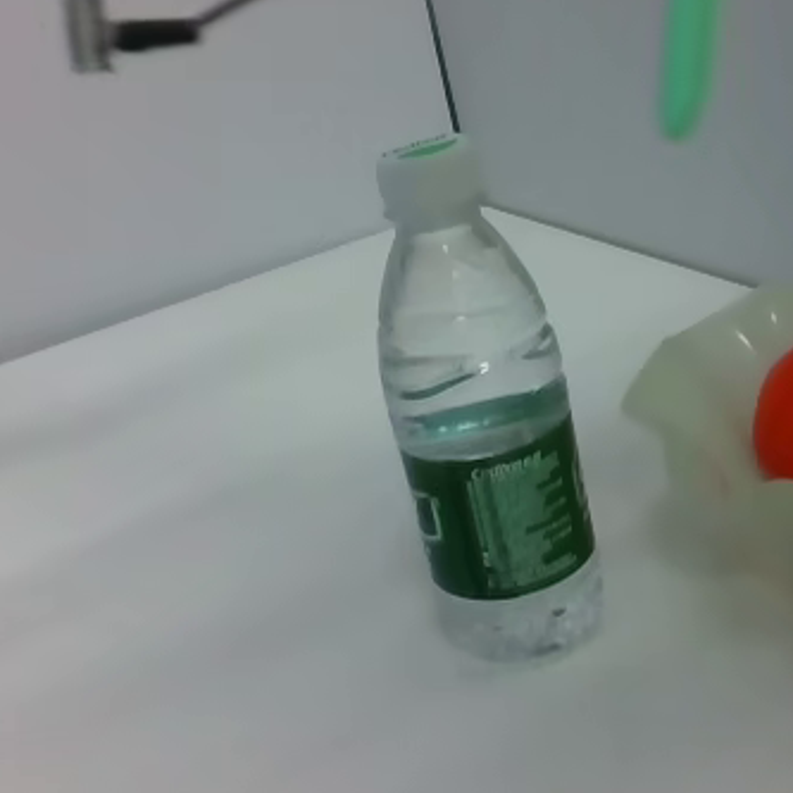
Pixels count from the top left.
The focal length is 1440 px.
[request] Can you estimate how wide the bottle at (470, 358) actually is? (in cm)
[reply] 5.7
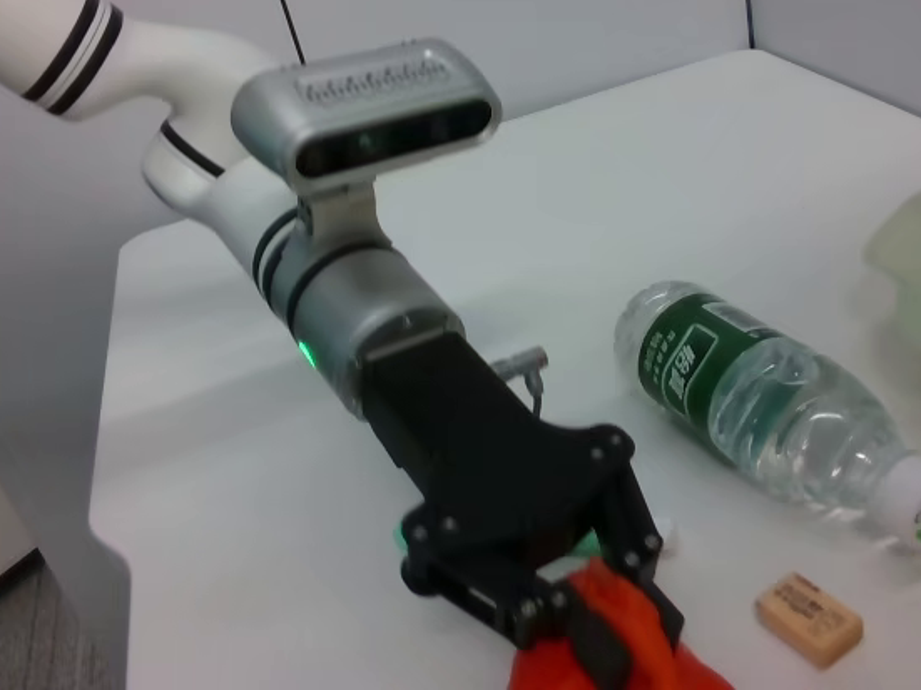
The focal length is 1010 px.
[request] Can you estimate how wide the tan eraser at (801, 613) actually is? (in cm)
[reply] 2.3
